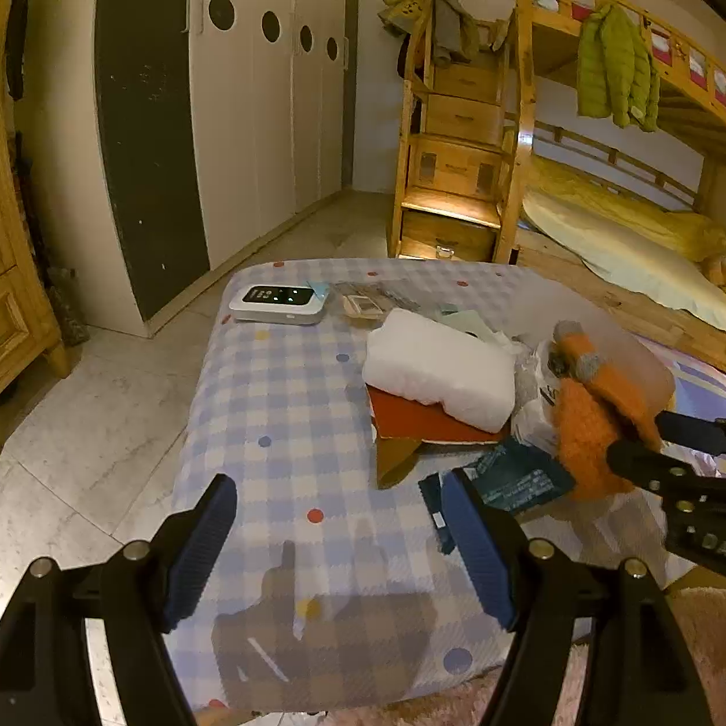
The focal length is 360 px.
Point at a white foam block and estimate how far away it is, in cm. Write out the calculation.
Location: (438, 370)
Opposite edges: (367, 339), (514, 397)
Size in the image = √((514 - 367)² + (397 - 339)²) = 158 px
Real size ≈ 10.5 cm
Depth = focal length · real size / size in the image = 360 · 10.5 / 158 = 23.9 cm
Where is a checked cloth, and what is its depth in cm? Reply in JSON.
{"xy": [270, 405], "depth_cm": 26.4}
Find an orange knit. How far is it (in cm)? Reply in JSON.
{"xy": [589, 439], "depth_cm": 16.1}
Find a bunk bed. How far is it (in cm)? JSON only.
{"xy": [629, 248], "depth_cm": 99.1}
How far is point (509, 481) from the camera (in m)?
0.175
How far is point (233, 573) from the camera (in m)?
0.173
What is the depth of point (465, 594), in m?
0.162
